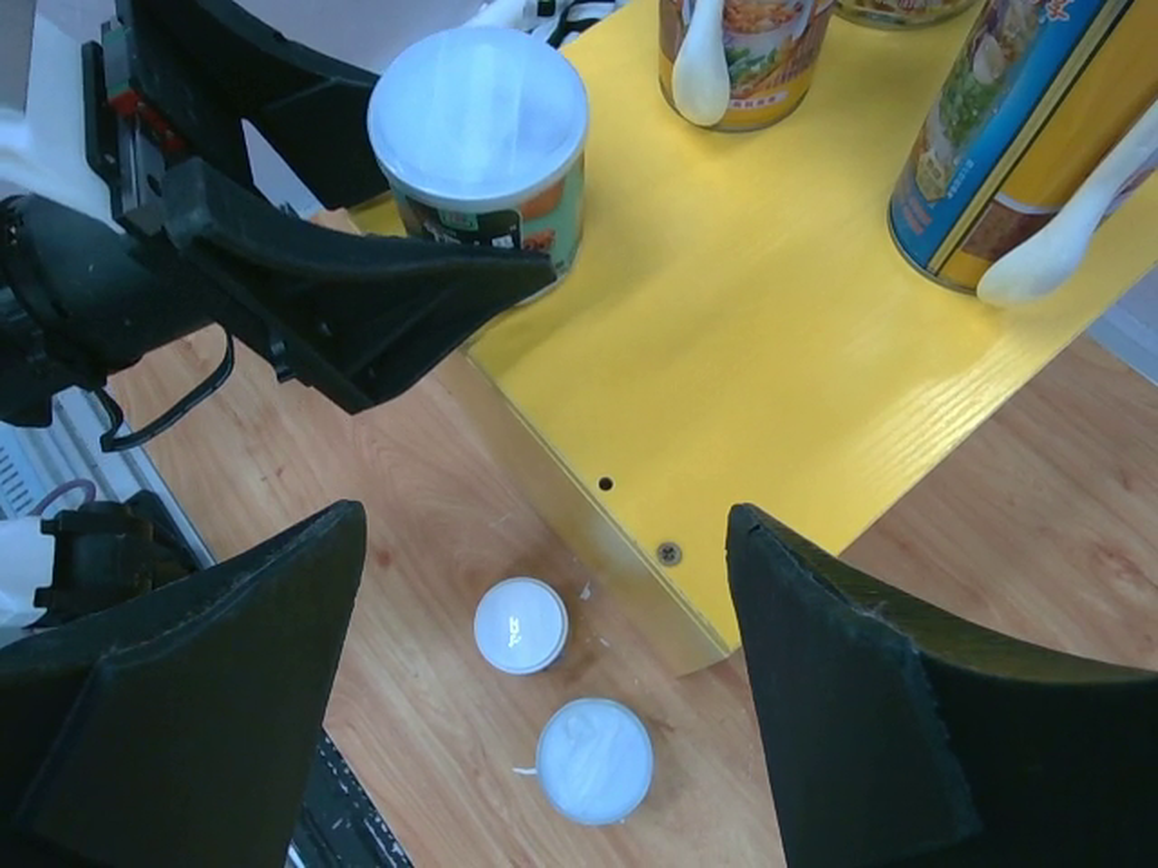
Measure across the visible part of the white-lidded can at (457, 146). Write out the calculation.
Real size ~ 6.4 cm
Edge pixels: (372, 141), (581, 155)
Apparent size = sqrt((581 - 372)**2 + (155 - 141)**2) = 209 px
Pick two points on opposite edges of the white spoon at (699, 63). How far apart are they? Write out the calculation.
Real size ~ 1.9 cm
Edge pixels: (675, 63), (726, 63)
Apparent size = 726 - 675 = 51 px
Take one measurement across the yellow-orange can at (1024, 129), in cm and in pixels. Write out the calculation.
Real size ~ 4.9 cm
Edge pixels: (943, 88), (1095, 165)
Apparent size = sqrt((1095 - 943)**2 + (165 - 88)**2) = 170 px
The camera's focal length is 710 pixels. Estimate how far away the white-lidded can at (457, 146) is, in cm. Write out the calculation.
Distance from the camera = focal length * real size / apparent size = 710 * 6.4 / 209 = 21.7 cm
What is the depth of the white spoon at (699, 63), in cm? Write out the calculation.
Distance from the camera = focal length * real size / apparent size = 710 * 1.9 / 51 = 26.5 cm
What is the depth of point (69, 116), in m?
0.172
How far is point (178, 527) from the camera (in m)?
0.624
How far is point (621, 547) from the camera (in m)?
0.267
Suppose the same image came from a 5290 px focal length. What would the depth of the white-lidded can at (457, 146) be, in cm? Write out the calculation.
Distance from the camera = focal length * real size / apparent size = 5290 * 6.4 / 209 = 162.0 cm
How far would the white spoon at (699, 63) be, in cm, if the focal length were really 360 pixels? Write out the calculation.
Distance from the camera = focal length * real size / apparent size = 360 * 1.9 / 51 = 13.4 cm
